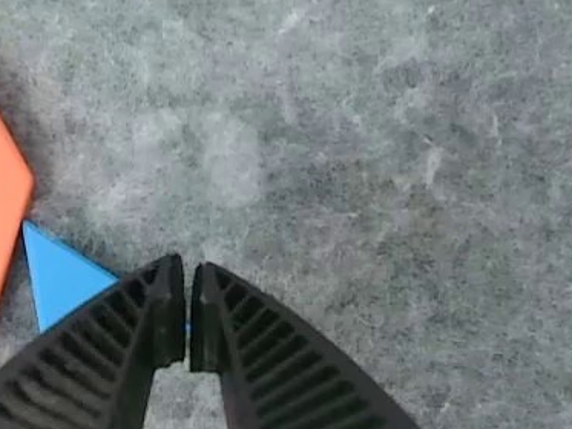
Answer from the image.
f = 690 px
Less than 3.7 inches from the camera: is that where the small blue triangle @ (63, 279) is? nope
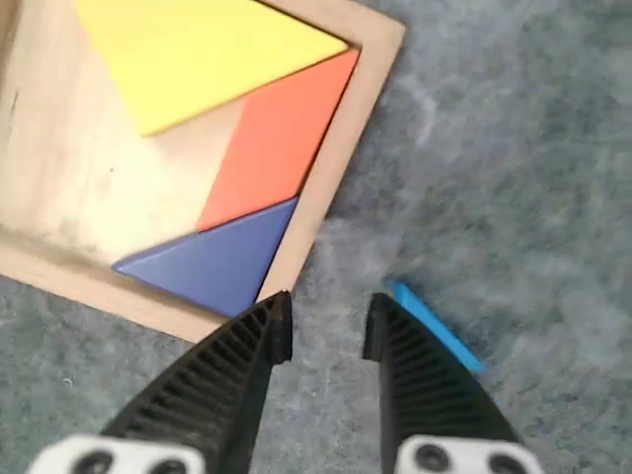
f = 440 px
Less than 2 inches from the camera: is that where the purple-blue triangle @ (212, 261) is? nope
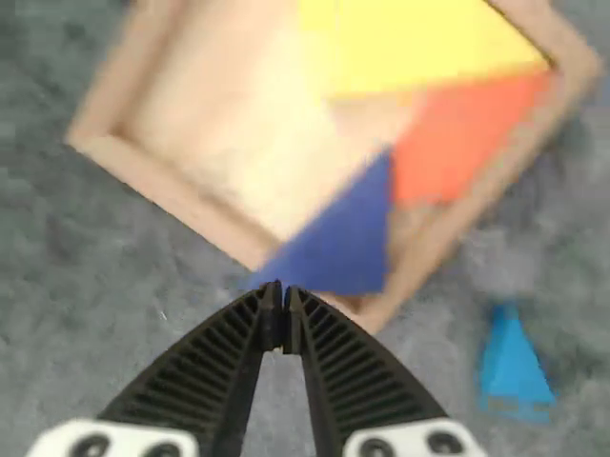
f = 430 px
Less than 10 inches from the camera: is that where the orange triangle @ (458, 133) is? yep
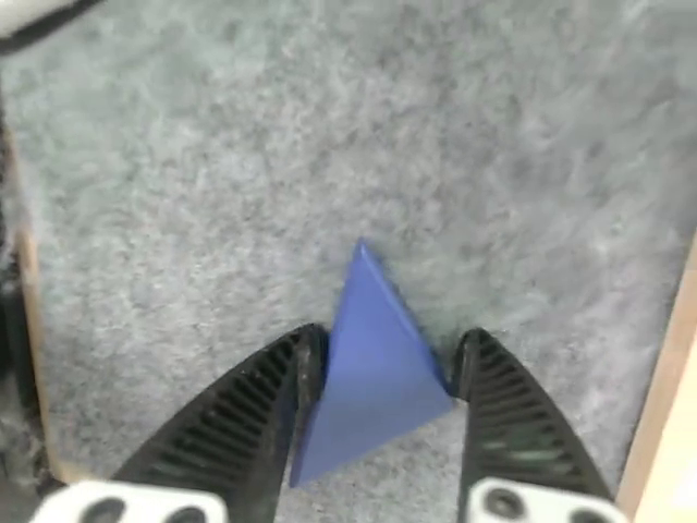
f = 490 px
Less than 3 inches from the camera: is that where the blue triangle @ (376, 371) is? nope
